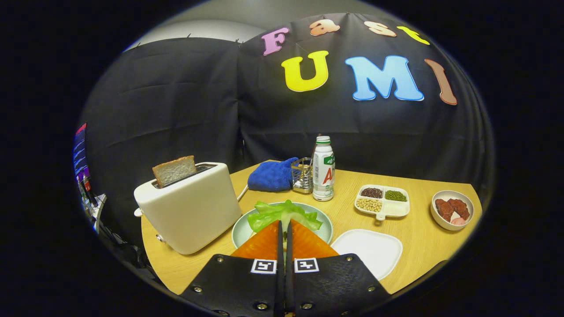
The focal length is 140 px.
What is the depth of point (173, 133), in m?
0.712
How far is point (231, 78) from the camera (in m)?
0.915
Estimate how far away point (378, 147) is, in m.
0.560
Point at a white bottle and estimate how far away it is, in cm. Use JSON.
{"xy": [323, 169], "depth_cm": 37.2}
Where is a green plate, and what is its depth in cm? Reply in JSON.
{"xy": [323, 229], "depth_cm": 27.5}
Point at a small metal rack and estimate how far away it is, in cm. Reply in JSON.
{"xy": [302, 175], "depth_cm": 46.8}
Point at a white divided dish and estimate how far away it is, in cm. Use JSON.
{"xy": [382, 200], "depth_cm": 31.7}
